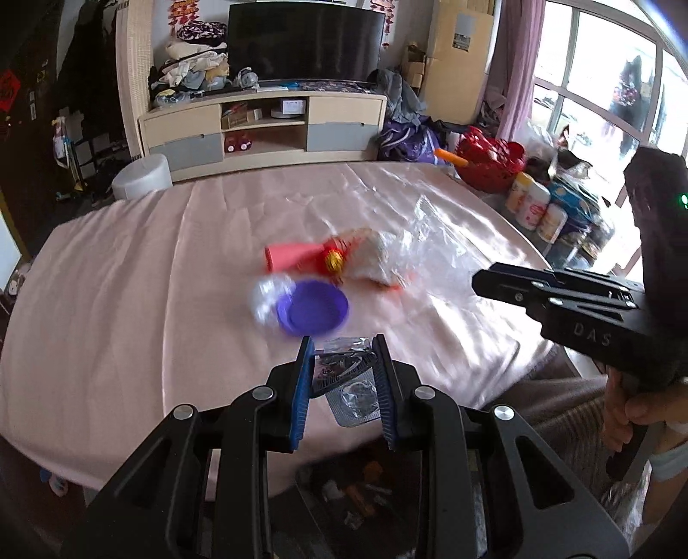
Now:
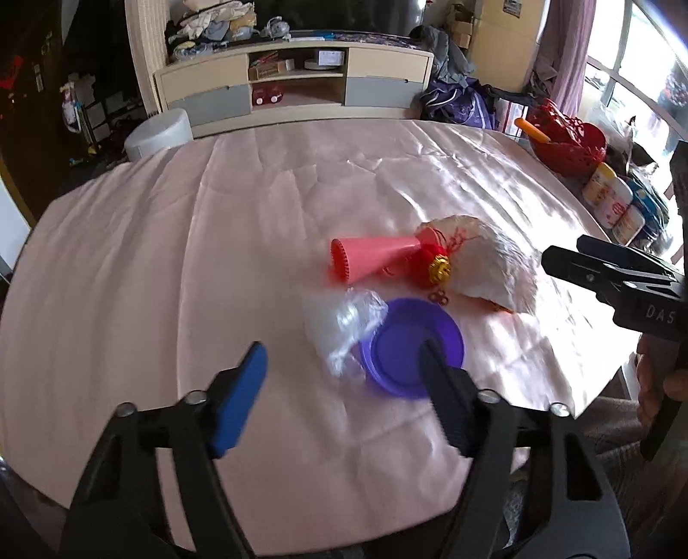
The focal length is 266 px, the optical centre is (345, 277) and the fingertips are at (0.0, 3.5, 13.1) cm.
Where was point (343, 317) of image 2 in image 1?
[264, 287]
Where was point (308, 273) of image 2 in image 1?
[252, 271]
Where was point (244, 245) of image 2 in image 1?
[210, 258]
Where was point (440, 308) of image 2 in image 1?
[335, 287]
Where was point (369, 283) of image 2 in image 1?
[290, 274]
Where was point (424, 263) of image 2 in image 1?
[323, 257]
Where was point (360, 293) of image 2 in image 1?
[278, 275]
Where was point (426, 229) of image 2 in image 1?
[330, 238]
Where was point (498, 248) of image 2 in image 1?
[378, 245]
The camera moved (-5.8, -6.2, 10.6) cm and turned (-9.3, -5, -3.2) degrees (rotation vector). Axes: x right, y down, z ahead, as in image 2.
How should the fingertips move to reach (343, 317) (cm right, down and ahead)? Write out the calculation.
Same point in image 1: (264, 287)
Lens distortion: small
Without the rotation = (264, 287) rotated by (9.3, 5, 3.2) degrees = (289, 240)
Shift in y = 240 − 317 = -77 px
Pixels from centre = 240 − 277 = -37 px
Depth = (focal length × move down − pixels from centre × move ahead) / shift = (266 × (-6.2) − (-37) × 10.6) / (-77) = (-1649.2 − (-392.2)) / (-77) = -1257 / (-77) = 16.3 cm
Right of the camera = (x − centre x) × depth / focal length = (343 − 345) × 16.3 / 266 = -0.1 cm
Down from the camera = (y − centre y) × depth / focal length = (317 − 277) × 16.3 / 266 = 2.5 cm
From the fingertips = (right, down, depth) − fingertips = (-0.1, 2.5, 16.3) − (0.0, 3.5, 13.1) = (-0.1, -1.0, 3.2) cm
Would the fingertips close on that exact spot? no
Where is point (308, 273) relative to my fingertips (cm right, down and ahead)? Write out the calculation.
Same point in image 1: (252, 271)
Lens distortion: small
Without the rotation = (252, 271) rotated by (9.3, 5, 3.2) degrees = (278, 223)
Shift in y = 223 − 273 = -50 px
Pixels from centre = 223 − 277 = -54 px
Depth = (focal length × move down − pixels from centre × move ahead) / shift = (266 × (-6.2) − (-54) × 10.6) / (-50) = (-1649.2 − (-572.4)) / (-50) = -1076.8 / (-50) = 21.5 cm
Right of the camera = (x − centre x) × depth / focal length = (308 − 345) × 21.5 / 266 = -3.0 cm
Down from the camera = (y − centre y) × depth / focal length = (273 − 277) × 21.5 / 266 = -0.3 cm
From the fingertips = (right, down, depth) − fingertips = (-3.0, -0.3, 21.5) − (0.0, 3.5, 13.1) = (-3.0, -3.8, 8.4) cm
Would the fingertips close on that exact spot? no
